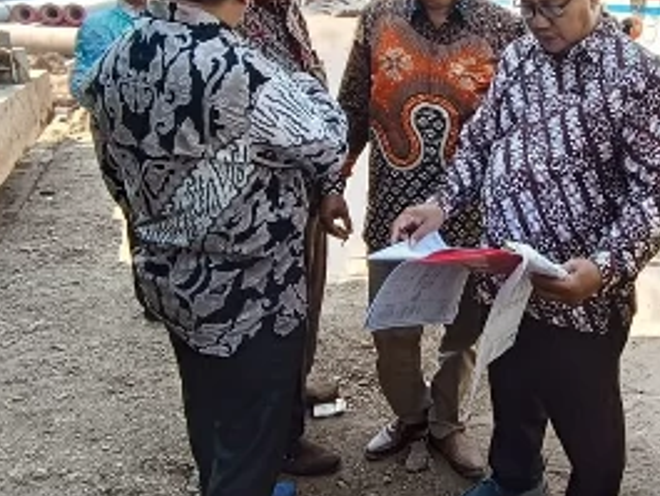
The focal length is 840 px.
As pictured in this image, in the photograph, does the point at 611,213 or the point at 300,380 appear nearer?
the point at 611,213

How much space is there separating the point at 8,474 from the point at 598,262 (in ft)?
7.29

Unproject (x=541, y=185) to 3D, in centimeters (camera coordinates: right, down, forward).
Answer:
(53, -16, 203)

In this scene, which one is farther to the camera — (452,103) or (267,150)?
(452,103)

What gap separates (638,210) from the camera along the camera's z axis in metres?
1.91

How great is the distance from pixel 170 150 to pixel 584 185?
954 millimetres

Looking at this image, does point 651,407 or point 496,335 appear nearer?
point 496,335

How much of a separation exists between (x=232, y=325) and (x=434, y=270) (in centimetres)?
50

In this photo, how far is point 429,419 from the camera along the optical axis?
2.96 metres

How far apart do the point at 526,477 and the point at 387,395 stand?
2.02 feet

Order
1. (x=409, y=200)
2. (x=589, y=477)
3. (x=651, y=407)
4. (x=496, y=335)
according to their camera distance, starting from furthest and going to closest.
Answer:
(x=651, y=407) > (x=409, y=200) > (x=589, y=477) > (x=496, y=335)

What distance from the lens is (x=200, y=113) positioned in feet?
5.88

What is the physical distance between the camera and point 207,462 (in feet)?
7.19

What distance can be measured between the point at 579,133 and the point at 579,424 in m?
0.77

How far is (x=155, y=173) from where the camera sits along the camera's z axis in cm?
191

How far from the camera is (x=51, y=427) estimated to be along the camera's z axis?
3.44 meters

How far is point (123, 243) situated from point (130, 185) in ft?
12.9

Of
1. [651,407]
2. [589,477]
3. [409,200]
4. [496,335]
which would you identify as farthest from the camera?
[651,407]

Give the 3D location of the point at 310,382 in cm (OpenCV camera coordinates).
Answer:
(-7, 55, 354)

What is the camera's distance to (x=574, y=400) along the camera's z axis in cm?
211

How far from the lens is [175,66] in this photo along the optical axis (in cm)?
179

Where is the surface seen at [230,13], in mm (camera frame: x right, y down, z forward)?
(-210, -515, 1908)

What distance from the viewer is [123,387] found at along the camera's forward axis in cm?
374
